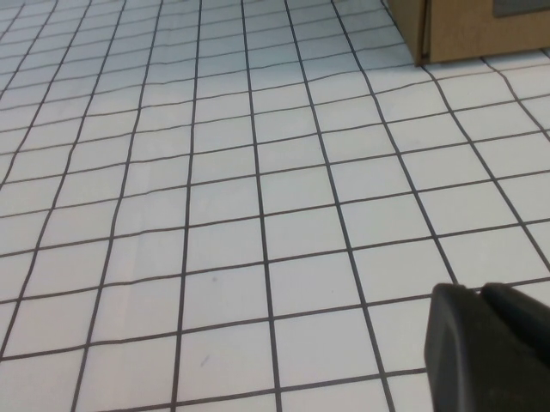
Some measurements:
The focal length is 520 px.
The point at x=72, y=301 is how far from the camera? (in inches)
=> 11.5
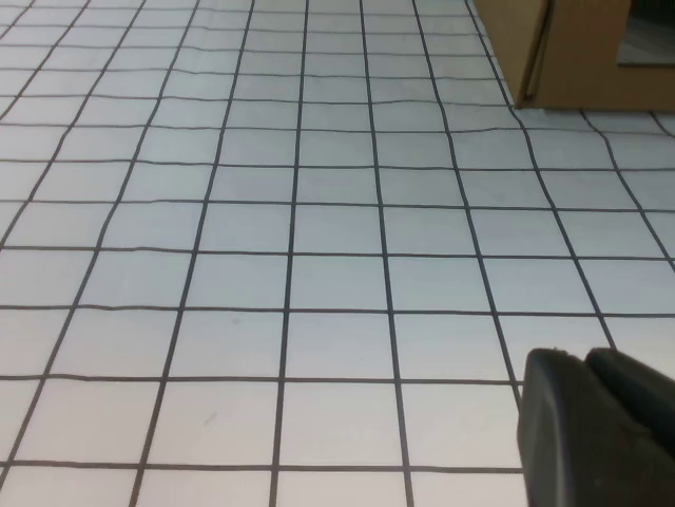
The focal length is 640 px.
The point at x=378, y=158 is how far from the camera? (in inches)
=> 14.8
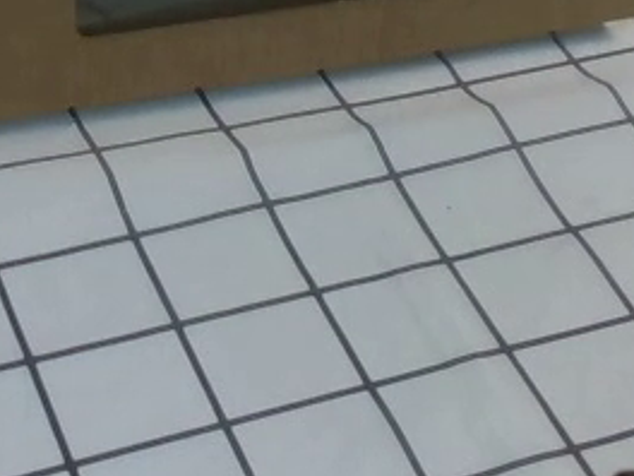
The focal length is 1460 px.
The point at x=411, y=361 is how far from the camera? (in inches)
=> 17.2
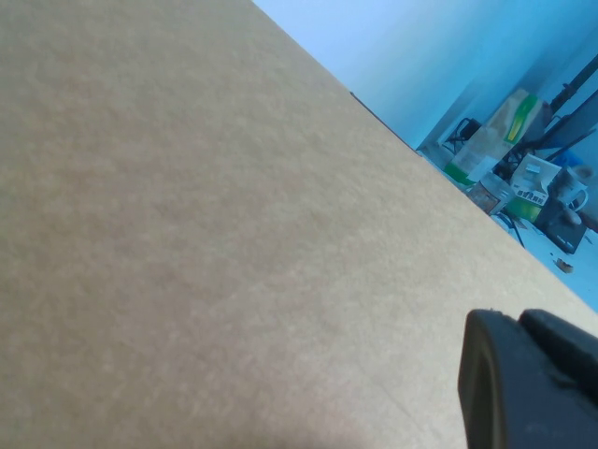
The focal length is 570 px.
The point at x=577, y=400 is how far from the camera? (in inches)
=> 3.4
